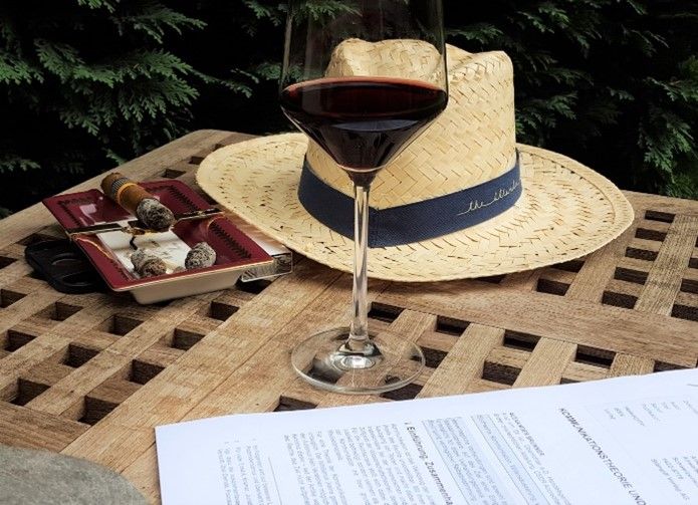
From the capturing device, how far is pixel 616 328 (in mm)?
935

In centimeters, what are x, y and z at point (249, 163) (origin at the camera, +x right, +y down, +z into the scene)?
(-14, -13, 137)

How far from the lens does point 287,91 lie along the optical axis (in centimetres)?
77

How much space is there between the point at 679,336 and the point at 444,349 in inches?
9.0

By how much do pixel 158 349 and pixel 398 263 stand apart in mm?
299

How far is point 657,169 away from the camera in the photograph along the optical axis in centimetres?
240

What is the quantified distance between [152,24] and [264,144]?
83 cm

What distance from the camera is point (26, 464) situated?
2.20 ft

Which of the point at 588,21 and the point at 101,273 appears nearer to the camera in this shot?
the point at 101,273

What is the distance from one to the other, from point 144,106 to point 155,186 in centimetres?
98

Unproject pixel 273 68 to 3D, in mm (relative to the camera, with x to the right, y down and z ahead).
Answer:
(-173, -423, 2238)

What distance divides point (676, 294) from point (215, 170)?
0.62m

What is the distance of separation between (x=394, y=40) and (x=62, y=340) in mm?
402

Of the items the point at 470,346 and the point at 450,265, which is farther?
the point at 450,265

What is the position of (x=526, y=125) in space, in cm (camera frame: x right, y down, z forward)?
(44, -32, 243)

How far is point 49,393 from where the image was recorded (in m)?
0.79

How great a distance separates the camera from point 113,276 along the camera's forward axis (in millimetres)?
935

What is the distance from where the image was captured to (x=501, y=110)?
1176mm

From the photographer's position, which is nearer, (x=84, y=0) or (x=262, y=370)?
(x=262, y=370)

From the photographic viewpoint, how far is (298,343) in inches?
34.9

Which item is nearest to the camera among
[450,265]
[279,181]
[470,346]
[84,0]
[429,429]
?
[429,429]

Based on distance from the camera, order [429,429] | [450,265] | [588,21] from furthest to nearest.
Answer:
[588,21], [450,265], [429,429]

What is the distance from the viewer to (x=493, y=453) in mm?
713
